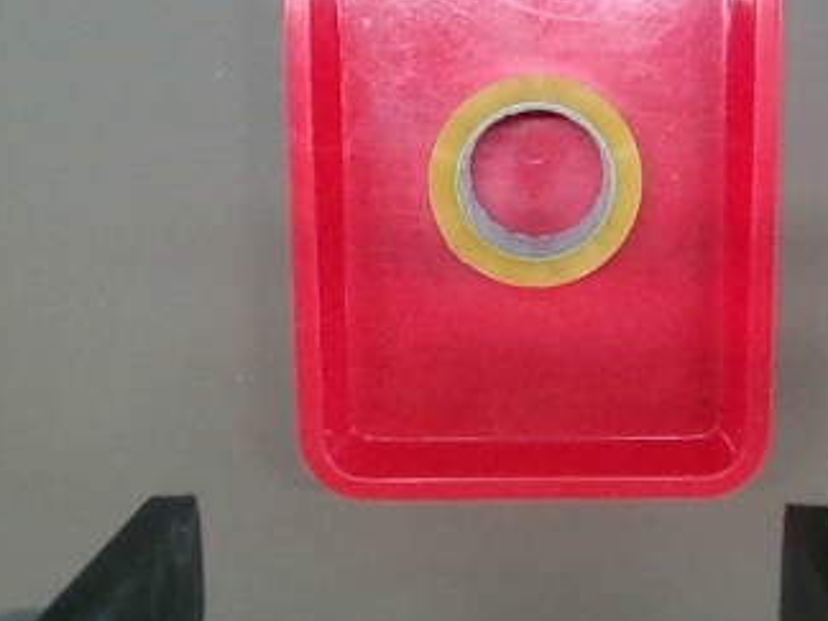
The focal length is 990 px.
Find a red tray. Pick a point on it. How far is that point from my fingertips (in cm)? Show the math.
Where the fingertips would meet: at (501, 527), depth ≈ 16.4 cm
Red tray: at (535, 302), depth ≈ 57.3 cm
Forward = object depth - fingertip depth = 57.3 - 16.4 = 40.9 cm
Right of the fingertips ≈ -0.7 cm
Down from the fingertips ≈ 1.8 cm
Distance = sqrt(forward^2 + right^2 + down^2) = sqrt(40.9^2 + (-0.7)^2 + 1.8^2) = 40.9 cm
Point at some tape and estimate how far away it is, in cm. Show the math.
Position in the image: (504, 254)
Opposite edges: (430, 180), (640, 180)
Apparent size = 640 - 430 = 210 px
Physical size ≈ 11.0 cm
Depth = focal length * physical size / apparent size = 990 * 11.0 / 210 = 51.9 cm
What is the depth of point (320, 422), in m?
0.551
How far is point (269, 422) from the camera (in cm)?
57.9
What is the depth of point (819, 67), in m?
0.560
